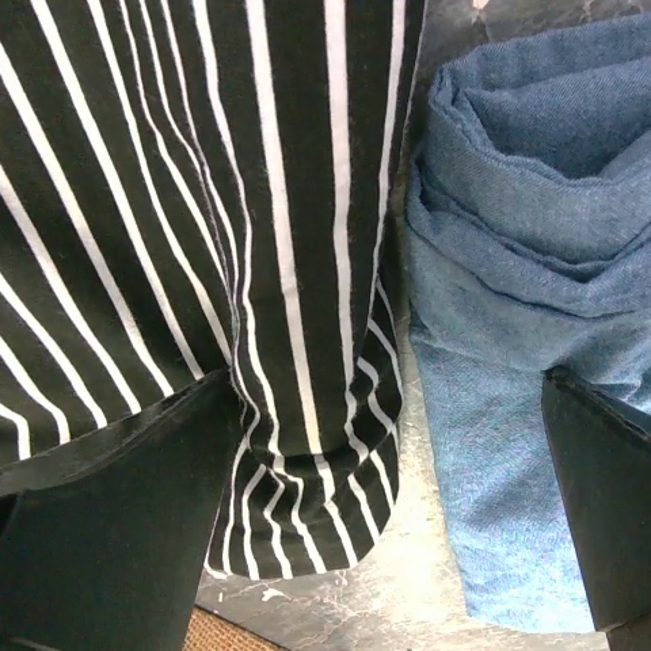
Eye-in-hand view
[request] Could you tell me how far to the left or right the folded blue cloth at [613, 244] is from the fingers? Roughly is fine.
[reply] 5 centimeters right
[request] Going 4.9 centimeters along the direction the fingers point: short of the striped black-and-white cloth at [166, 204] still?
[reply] no
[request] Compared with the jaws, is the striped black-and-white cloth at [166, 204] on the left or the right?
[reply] left
